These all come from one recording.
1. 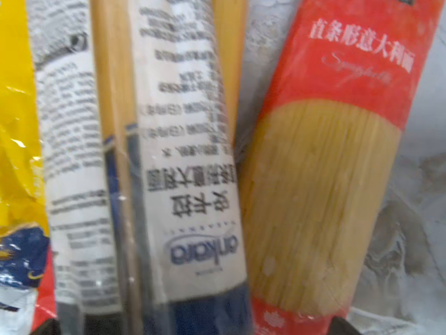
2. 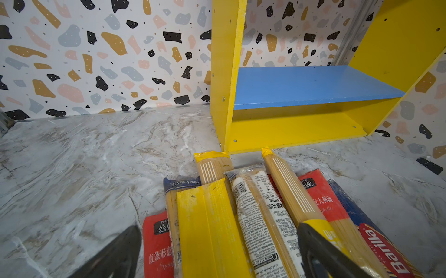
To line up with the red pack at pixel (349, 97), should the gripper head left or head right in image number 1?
right
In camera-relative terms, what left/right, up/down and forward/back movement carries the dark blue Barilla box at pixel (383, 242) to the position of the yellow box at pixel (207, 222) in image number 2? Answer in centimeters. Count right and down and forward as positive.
-29.4, -4.7, -3.2
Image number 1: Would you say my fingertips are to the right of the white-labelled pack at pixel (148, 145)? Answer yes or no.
Yes.
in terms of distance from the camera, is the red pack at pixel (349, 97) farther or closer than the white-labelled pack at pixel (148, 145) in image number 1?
farther
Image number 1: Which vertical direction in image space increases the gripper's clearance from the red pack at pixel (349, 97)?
down
